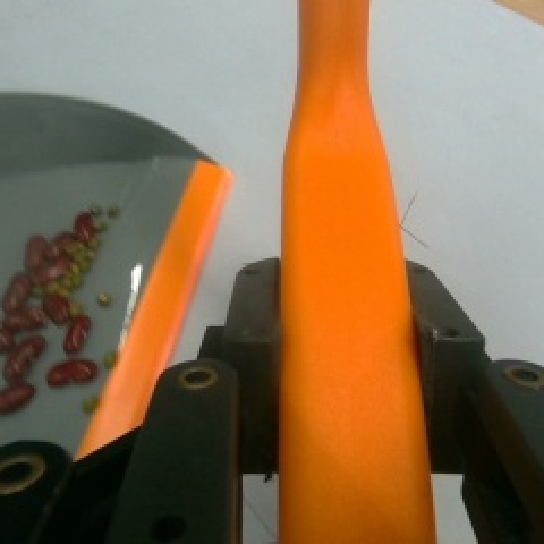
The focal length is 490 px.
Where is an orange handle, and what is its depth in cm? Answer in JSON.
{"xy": [352, 454], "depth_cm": 7.2}
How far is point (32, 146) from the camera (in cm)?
23.6
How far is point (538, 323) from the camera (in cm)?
18.9
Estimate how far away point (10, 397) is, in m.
0.171
